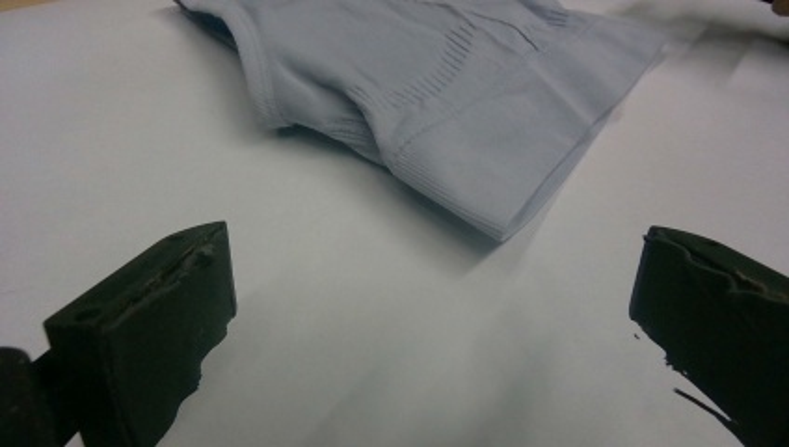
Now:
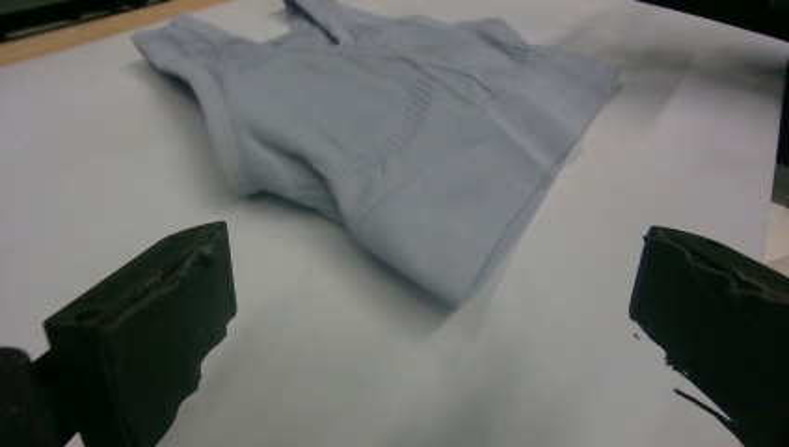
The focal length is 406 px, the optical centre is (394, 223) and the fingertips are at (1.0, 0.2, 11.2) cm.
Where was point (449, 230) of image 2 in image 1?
[489, 169]
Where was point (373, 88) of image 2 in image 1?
[410, 32]
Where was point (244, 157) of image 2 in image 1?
[277, 86]
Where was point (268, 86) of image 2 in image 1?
[303, 22]
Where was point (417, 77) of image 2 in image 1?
[456, 23]
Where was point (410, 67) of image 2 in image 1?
[449, 14]
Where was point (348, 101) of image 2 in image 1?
[385, 42]
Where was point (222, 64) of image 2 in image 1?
[256, 2]
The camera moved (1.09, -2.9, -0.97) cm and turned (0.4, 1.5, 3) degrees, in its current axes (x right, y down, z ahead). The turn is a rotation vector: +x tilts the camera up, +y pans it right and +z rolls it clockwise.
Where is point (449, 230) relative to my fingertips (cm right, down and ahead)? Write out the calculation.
Same point in image 1: (489, 169)
Lens distortion: small
Corrected for the turn = (489, 169) rotated by (-0.4, -1.5, -3) degrees = (475, 168)
Disparity in y = 168 - 230 = -62 px
Pixels from centre = 168 - 223 = -55 px
Depth = (focal length * move down - pixels from centre * move ahead) / disparity = (406 * (-2.9) - (-55) * (-0.97)) / (-62) = (-1177.4 - 53.35) / (-62) = -1230.75 / (-62) = 19.9 cm
Right of the camera = (x - centre x) * depth / focal length = (449 - 394) * 19.9 / 406 = 2.7 cm
Down from the camera = (y - centre y) * depth / focal length = (230 - 223) * 19.9 / 406 = 0.3 cm
Offset = (right, down, depth) - fingertips = (2.7, 0.3, 19.9) - (1.0, 0.2, 11.2) = (1.7, 0.1, 8.7) cm
Would closing now pinch that exact spot? no
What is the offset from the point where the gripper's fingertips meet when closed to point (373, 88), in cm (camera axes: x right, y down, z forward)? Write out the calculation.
Same point in image 1: (410, 32)
Lens distortion: small
Corrected for the turn = (410, 32) rotated by (-0.4, -1.5, -3) degrees = (389, 35)
Disparity in y = 35 - 88 = -53 px
Pixels from centre = 35 - 223 = -188 px
Depth = (focal length * move down - pixels from centre * move ahead) / disparity = (406 * (-2.9) - (-188) * (-0.97)) / (-53) = (-1177.4 - 182.36) / (-53) = -1359.76 / (-53) = 25.7 cm
Right of the camera = (x - centre x) * depth / focal length = (373 - 394) * 25.7 / 406 = -1.3 cm
Down from the camera = (y - centre y) * depth / focal length = (88 - 223) * 25.7 / 406 = -8.5 cm
Offset = (right, down, depth) - fingertips = (-1.3, -8.5, 25.7) - (1.0, 0.2, 11.2) = (-2.3, -8.7, 14.5) cm
Would closing now pinch that exact spot? no
